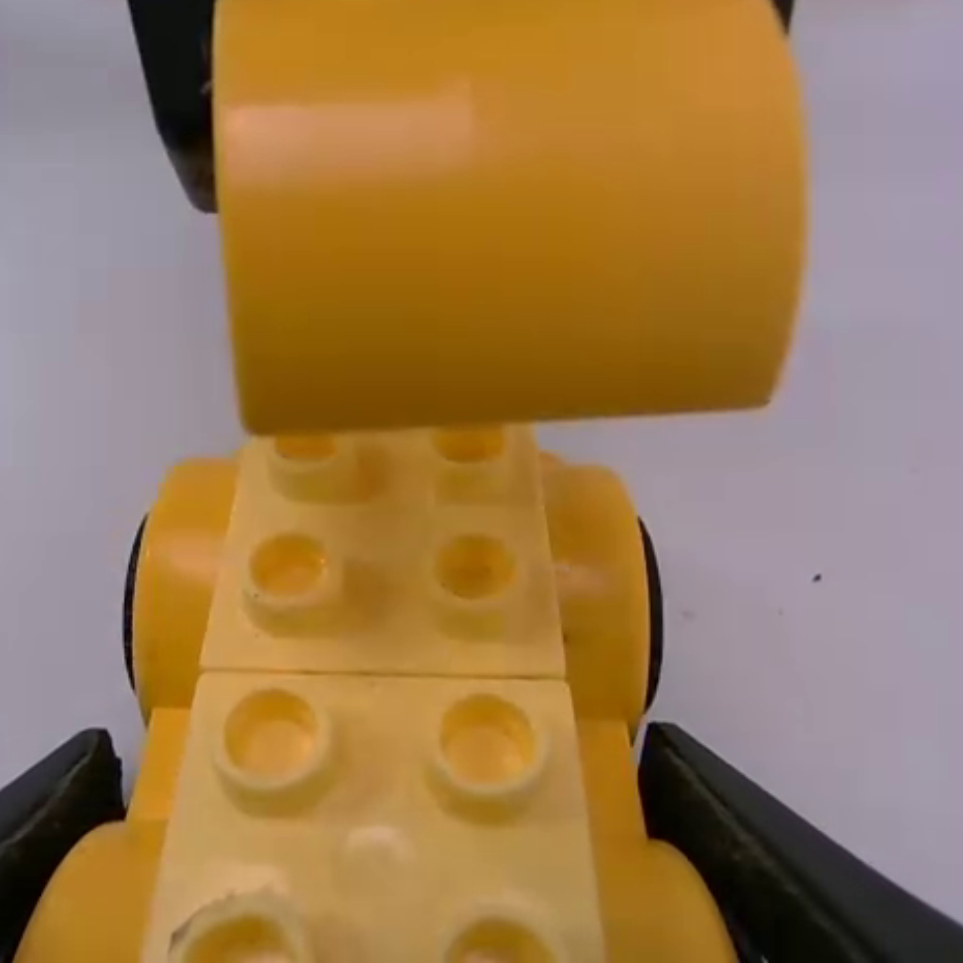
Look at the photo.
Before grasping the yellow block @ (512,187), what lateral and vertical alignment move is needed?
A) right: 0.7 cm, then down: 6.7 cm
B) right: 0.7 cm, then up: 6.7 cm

B) right: 0.7 cm, then up: 6.7 cm

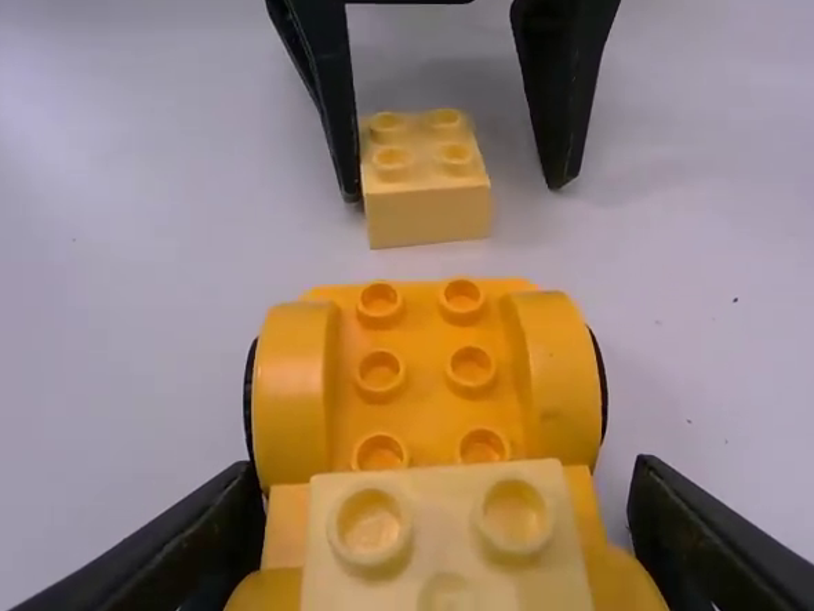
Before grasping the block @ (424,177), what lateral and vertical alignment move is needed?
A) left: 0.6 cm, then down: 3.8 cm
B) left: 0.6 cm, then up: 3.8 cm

B) left: 0.6 cm, then up: 3.8 cm

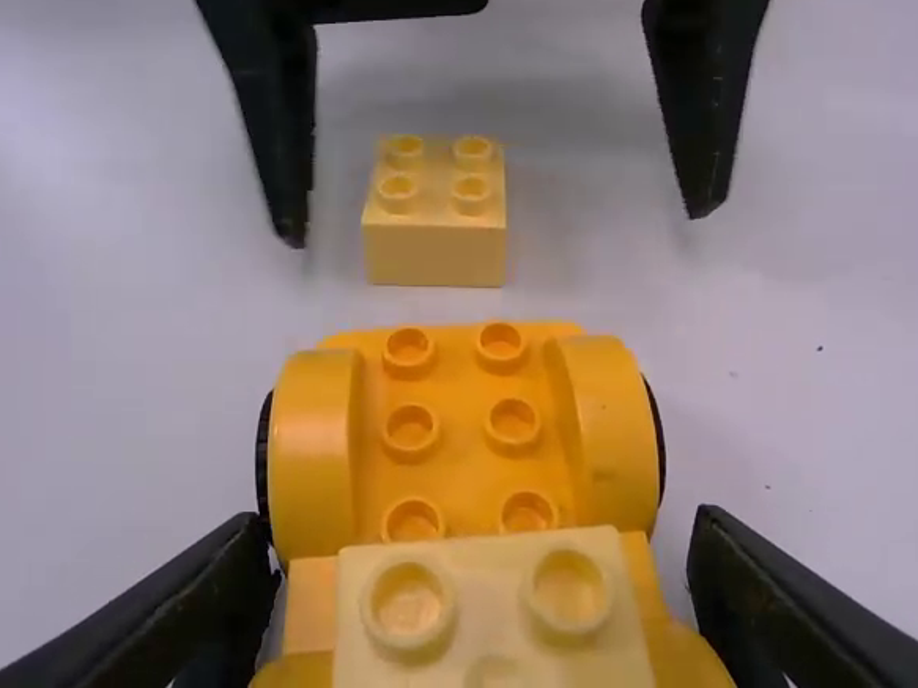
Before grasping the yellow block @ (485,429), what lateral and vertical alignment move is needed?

Right: 0.1 cm, then up: 1.4 cm.

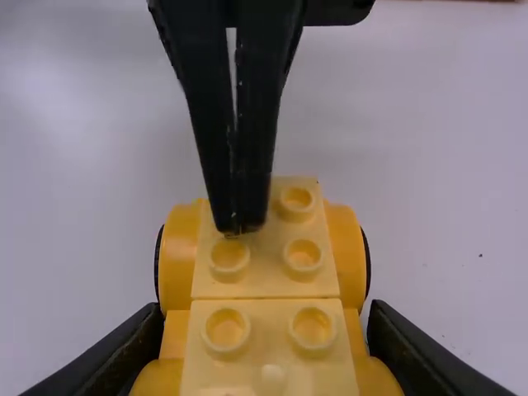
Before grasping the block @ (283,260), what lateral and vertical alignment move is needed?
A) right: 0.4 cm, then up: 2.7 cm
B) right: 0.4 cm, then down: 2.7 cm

A) right: 0.4 cm, then up: 2.7 cm

